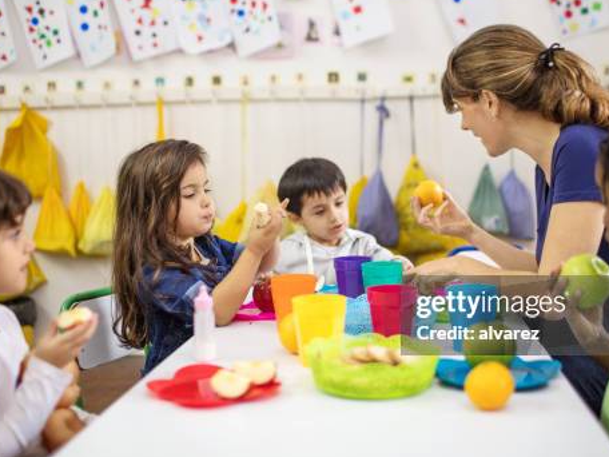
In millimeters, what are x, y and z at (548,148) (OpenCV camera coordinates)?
(588, -192, 1817)

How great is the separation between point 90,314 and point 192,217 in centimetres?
66

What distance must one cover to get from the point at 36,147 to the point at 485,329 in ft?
9.92

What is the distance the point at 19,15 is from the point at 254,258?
2.66 metres

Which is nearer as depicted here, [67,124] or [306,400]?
[306,400]

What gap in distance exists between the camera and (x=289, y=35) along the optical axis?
141 inches

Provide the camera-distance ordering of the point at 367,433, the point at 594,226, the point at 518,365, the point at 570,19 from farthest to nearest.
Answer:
the point at 570,19, the point at 594,226, the point at 518,365, the point at 367,433

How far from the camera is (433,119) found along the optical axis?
3558mm

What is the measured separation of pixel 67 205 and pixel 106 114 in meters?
0.49

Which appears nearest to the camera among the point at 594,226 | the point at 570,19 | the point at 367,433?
the point at 367,433

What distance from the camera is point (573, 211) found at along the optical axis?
1.58 m

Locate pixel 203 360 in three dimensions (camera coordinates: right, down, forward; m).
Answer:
(-0.17, 0.23, 1.31)

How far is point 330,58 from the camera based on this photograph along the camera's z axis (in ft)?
11.7

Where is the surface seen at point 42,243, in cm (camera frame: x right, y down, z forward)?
(-124, 7, 364)

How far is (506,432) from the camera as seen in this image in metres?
0.93

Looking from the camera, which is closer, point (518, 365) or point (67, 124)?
point (518, 365)

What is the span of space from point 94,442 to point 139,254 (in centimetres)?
86

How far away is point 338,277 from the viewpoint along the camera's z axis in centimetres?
180

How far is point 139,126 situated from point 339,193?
1.43 meters

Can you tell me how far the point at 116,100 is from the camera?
12.1 ft

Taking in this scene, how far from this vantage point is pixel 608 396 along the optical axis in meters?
1.16

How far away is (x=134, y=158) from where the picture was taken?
6.16 feet
